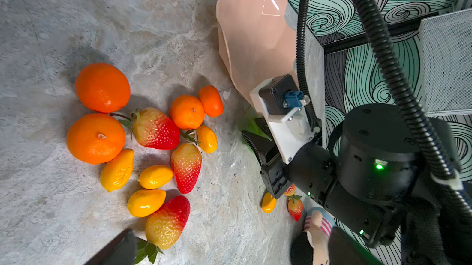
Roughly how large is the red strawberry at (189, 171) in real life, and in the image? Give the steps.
True size ≈ 5.2 cm
Edge pixels: (181, 145), (194, 186)
Apparent size = √((194 - 181)² + (186 - 145)²) = 43 px
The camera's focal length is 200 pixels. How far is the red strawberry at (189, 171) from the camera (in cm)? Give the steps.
Depth = focal length × true size / apparent size = 200 × 5.2 / 43 = 24.2 cm
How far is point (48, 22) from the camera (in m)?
0.174
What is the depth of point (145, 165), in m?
0.232
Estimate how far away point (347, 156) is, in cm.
17.1
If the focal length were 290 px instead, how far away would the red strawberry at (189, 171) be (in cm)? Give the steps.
Depth = focal length × true size / apparent size = 290 × 5.2 / 43 = 35.1 cm
